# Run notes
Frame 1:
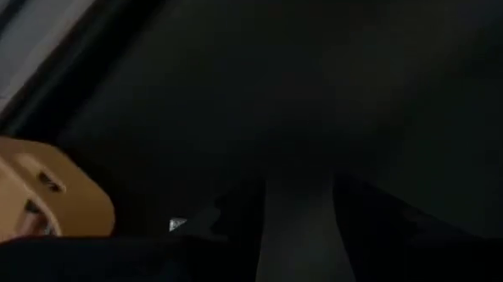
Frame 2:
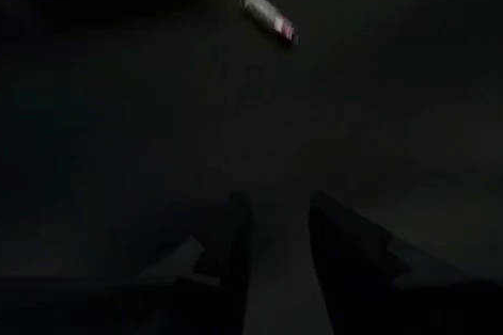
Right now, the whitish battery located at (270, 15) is 7 in from the gripper tips.
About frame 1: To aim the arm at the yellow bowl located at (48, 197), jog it 5 in to the left and 1 in down.
